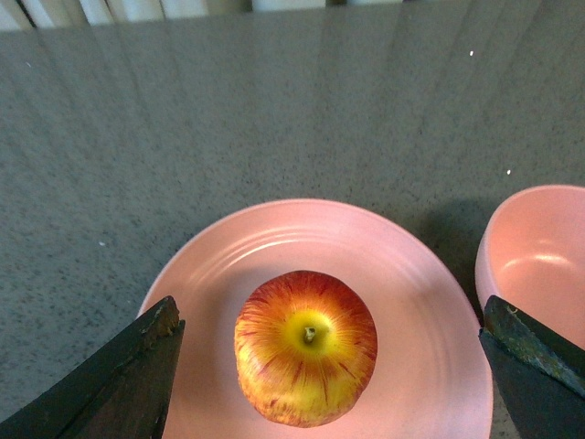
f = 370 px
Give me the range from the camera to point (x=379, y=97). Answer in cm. Roughly 38.2 cm
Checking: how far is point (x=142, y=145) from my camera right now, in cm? Roughly 32.6 cm
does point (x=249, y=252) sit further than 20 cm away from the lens Yep
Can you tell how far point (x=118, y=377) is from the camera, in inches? Roughly 2.8 in
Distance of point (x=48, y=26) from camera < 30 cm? Nope
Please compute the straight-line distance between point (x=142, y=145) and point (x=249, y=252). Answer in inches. Roughly 6.2 in
